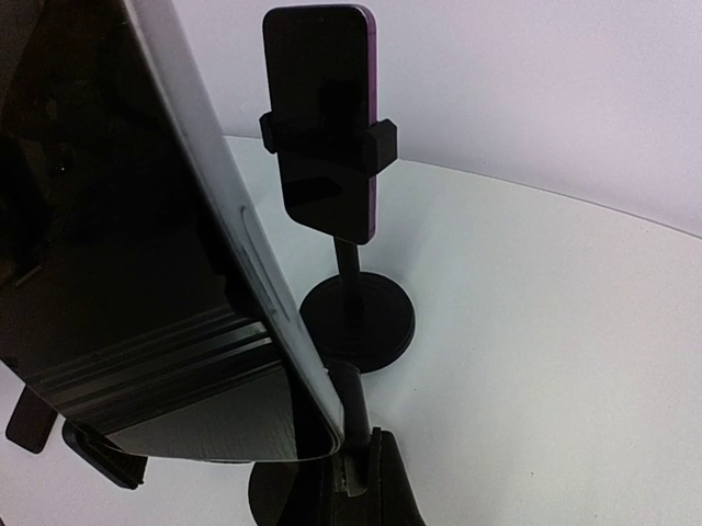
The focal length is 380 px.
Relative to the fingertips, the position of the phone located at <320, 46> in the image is higher.
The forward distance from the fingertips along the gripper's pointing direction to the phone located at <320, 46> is 0.142 meters.
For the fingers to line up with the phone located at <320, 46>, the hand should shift 0.009 meters to the left.
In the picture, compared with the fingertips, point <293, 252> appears higher.
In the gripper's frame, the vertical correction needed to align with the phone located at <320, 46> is 0.112 meters up.
